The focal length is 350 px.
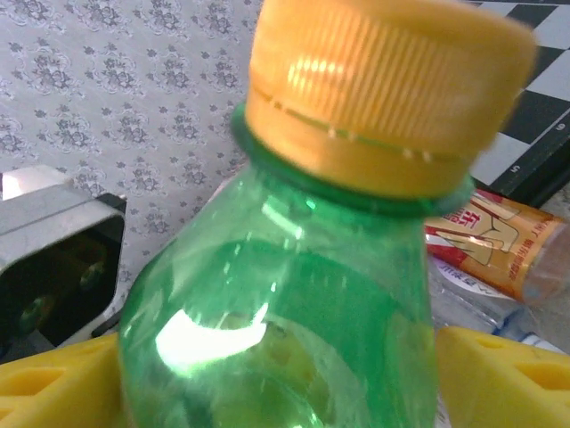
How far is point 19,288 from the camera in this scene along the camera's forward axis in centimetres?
8.7

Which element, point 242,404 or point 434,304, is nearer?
point 242,404

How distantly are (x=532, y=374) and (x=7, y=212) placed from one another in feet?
0.42

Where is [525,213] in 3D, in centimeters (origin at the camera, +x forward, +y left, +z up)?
(21.3, -14.8, 0.1)

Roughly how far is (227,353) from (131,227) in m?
0.61

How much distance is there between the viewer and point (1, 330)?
0.297 feet

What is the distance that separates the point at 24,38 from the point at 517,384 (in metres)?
0.61

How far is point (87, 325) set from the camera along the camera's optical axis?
0.433 feet

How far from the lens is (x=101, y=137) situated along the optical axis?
0.54m

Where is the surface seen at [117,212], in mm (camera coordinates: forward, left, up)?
(112, 55, 1)

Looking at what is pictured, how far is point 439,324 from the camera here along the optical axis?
219mm

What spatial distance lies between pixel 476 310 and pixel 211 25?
0.56m

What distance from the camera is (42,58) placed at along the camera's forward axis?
47.4 cm

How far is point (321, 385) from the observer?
0.227 ft

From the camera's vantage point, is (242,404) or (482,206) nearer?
(242,404)

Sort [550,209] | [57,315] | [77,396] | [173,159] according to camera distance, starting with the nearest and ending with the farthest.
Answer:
[77,396]
[57,315]
[550,209]
[173,159]

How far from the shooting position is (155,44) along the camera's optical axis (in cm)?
53.5

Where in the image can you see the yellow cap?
[383,99]
